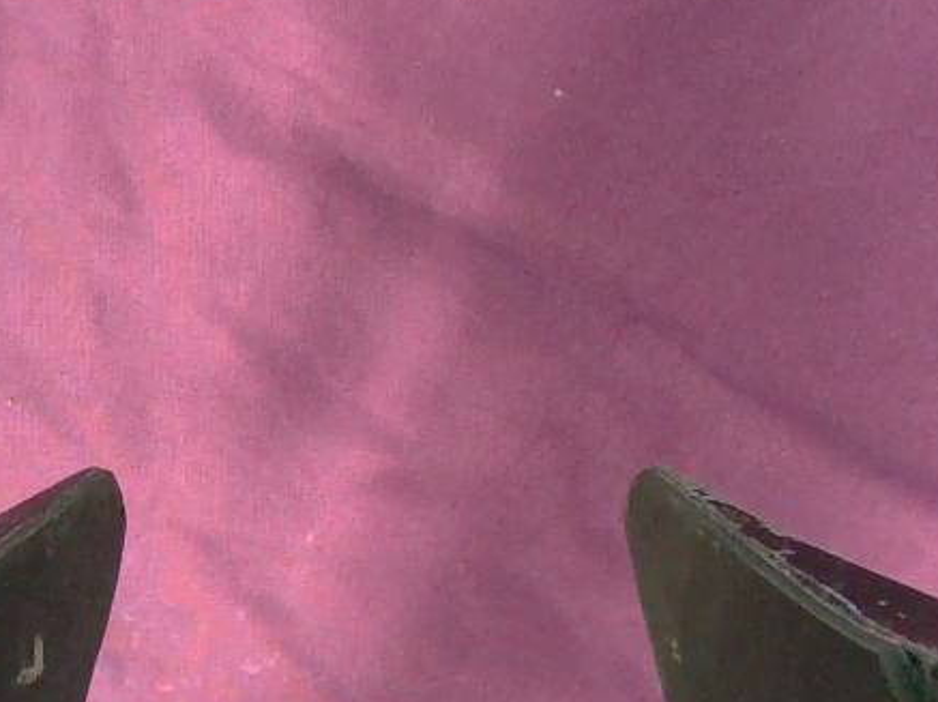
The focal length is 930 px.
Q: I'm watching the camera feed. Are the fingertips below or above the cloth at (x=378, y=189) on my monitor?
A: Below.
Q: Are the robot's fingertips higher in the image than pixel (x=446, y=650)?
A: Yes.
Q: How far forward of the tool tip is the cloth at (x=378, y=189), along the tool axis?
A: 9 centimeters.
